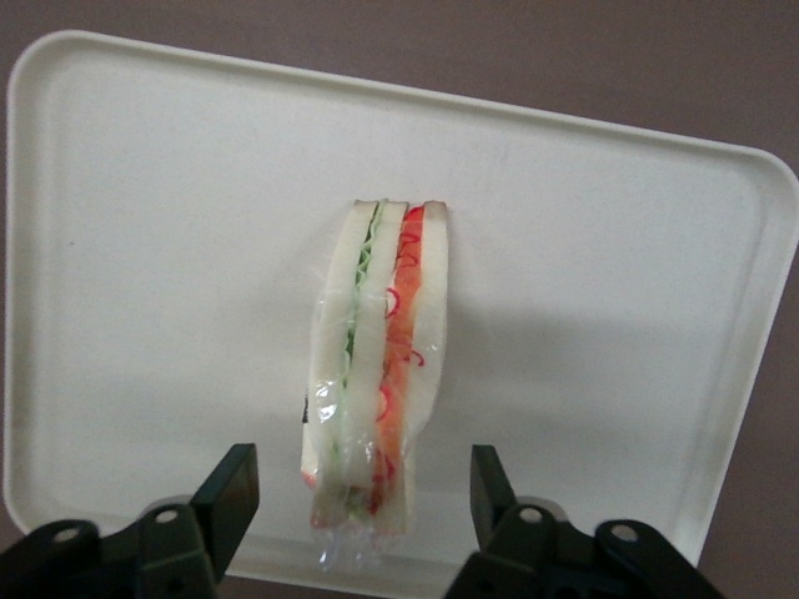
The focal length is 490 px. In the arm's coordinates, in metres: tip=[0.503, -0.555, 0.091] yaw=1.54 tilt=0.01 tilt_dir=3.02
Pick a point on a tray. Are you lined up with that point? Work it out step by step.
Tray: pixel (150, 248)
Going straight down, the gripper lands at: (368, 452)
Offset right in the picture ≈ -0.112 m
Offset up in the picture ≈ 0.069 m
Picture right, in the arm's axes = (cos(yaw), sin(yaw)) = (cos(1.54), sin(1.54)) = (0.031, 1.000)
Picture up, in the arm's axes = (-sin(yaw), cos(yaw)) = (-1.000, 0.031)
Move = offset right × picture right + offset up × picture up = -0.112 × (0.031, 1.000) + 0.069 × (-1.000, 0.031) = (-0.072, -0.110) m
Goal = tip + move = (0.503, -0.555) + (-0.072, -0.110) = (0.431, -0.665) m
Distance to move = √((-0.072)² + (-0.110)²) = 0.131 m
Lined up (within 0.02 m)? 0.131 ≥ 0.02, so no
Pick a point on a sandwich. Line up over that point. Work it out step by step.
Sandwich: pixel (376, 374)
Going straight down, the gripper lands at: (368, 452)
Offset right in the picture ≈ 0.003 m
Offset up in the picture ≈ 0.026 m
Picture right, in the arm's axes = (cos(yaw), sin(yaw)) = (cos(1.54), sin(1.54)) = (0.031, 1.000)
Picture up, in the arm's axes = (-sin(yaw), cos(yaw)) = (-1.000, 0.031)
Move = offset right × picture right + offset up × picture up = 0.003 × (0.031, 1.000) + 0.026 × (-1.000, 0.031) = (-0.026, 0.004) m
Goal = tip + move = (0.503, -0.555) + (-0.026, 0.004) = (0.477, -0.551) m
Distance to move = √((-0.026)² + 0.004²) = 0.026 m
Lined up to begin with (within 0.02 m)? 0.026 ≥ 0.02, so no
